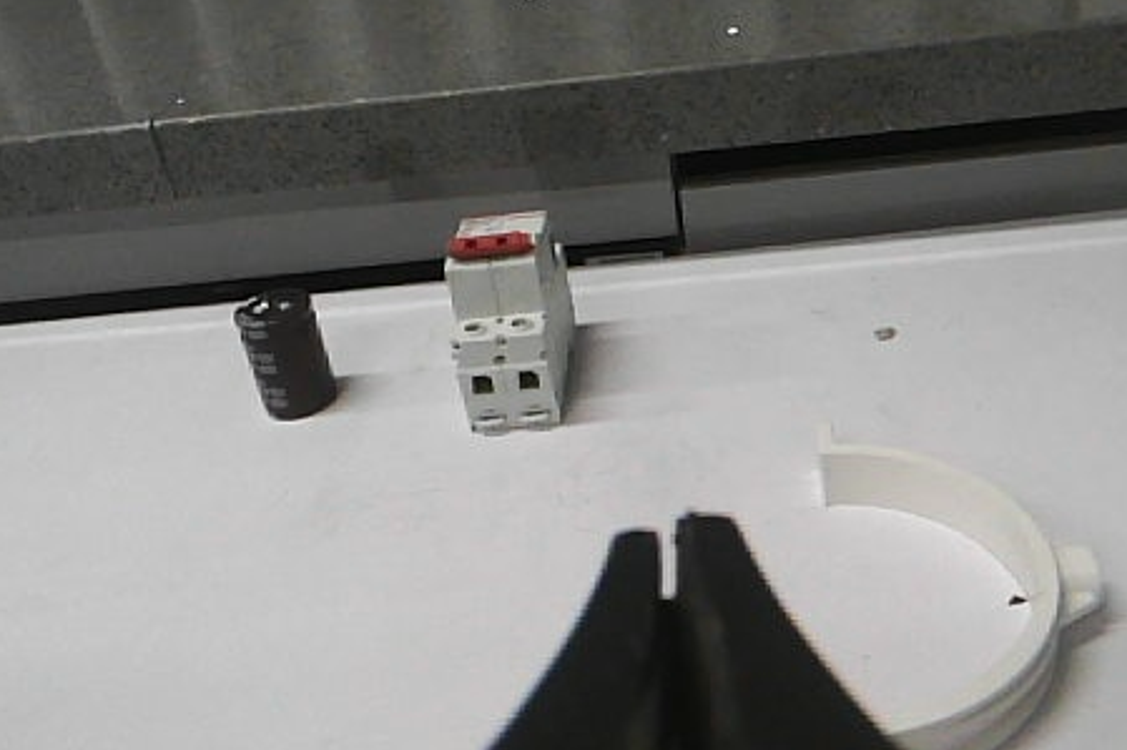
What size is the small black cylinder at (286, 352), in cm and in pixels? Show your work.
Physical span ≈ 5.3 cm
Opposite edges: (266, 292), (308, 415)
Span in pixels = √((308 - 266)² + (415 - 292)²) = 130 px
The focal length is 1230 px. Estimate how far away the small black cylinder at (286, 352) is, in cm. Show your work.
Depth = focal length × physical span / span in pixels = 1230 × 5.3 / 130 = 50.1 cm
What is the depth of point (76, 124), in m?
0.568
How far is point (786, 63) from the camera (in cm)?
54.1
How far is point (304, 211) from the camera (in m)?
0.577
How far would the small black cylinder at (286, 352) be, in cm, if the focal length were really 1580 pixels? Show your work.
Depth = focal length × physical span / span in pixels = 1580 × 5.3 / 130 = 64.4 cm
